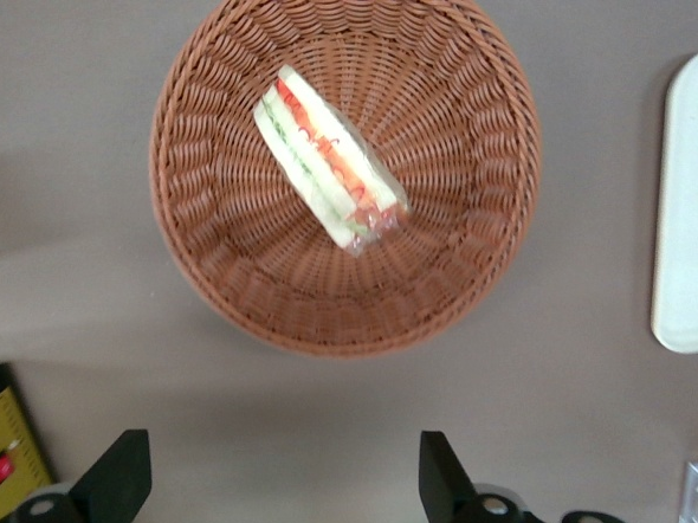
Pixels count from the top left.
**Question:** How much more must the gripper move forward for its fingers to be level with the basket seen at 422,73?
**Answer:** Approx. 22.2 centimetres.

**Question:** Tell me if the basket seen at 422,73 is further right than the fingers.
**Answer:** yes

